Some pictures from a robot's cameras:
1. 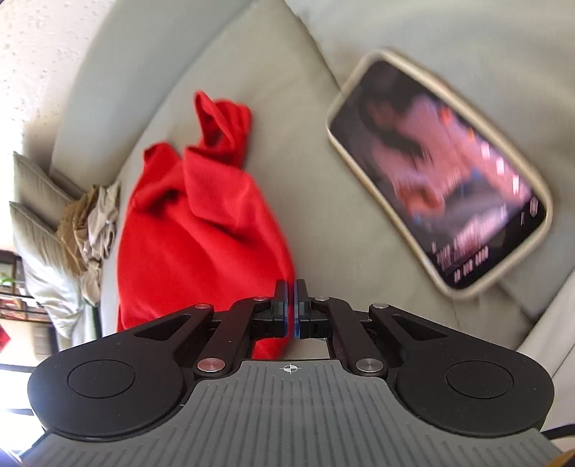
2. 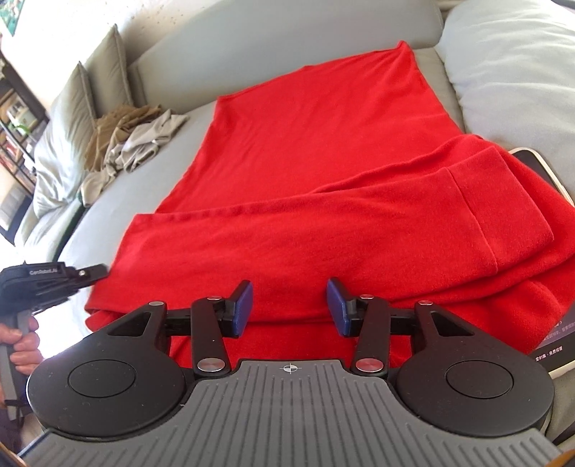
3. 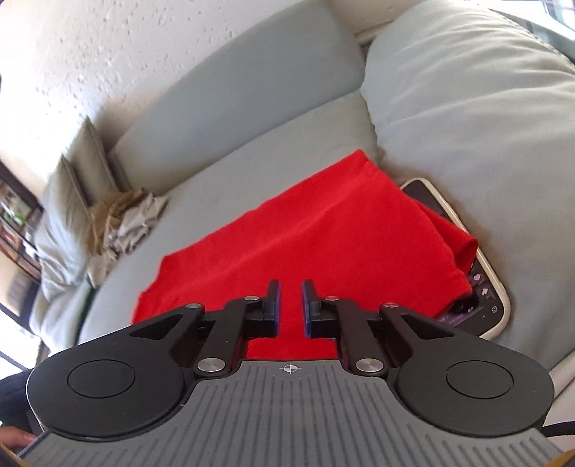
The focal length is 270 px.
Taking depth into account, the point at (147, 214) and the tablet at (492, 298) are 70.8 centimetres apart.
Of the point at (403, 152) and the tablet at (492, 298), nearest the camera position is the tablet at (492, 298).
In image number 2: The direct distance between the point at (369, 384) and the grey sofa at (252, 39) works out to 65.1 centimetres.
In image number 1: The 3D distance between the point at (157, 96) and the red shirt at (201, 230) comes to 46.7 centimetres.
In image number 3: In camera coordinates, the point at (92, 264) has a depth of 65.5 centimetres.
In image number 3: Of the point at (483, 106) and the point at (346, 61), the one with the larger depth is the point at (346, 61).
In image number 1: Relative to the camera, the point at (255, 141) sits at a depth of 25.6 centimetres.
